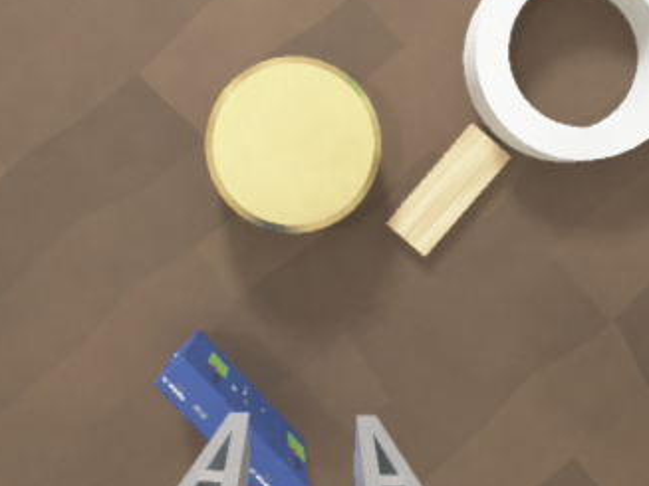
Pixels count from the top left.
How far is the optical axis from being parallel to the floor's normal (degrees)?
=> 5°
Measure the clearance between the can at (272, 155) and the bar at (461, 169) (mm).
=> 20 mm
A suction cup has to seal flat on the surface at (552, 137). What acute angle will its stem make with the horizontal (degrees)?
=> 90°
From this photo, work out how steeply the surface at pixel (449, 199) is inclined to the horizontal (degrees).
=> 0°
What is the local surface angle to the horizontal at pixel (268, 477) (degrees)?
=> 0°
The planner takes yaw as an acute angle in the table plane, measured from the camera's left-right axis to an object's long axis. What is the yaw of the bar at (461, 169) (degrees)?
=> 49°
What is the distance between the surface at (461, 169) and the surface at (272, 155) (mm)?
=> 102 mm
